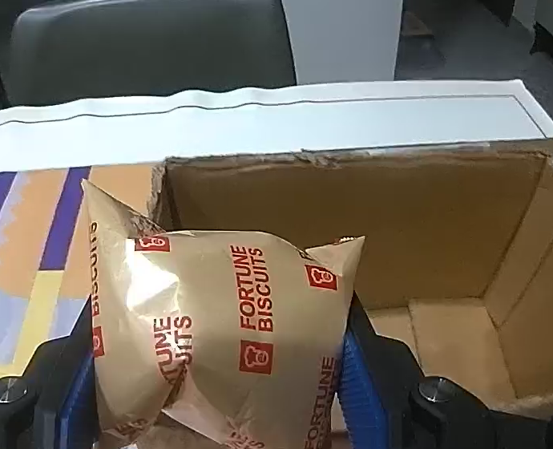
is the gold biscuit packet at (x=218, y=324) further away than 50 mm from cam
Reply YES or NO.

YES

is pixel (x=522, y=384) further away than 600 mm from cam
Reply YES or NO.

NO

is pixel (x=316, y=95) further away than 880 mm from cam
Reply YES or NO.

NO

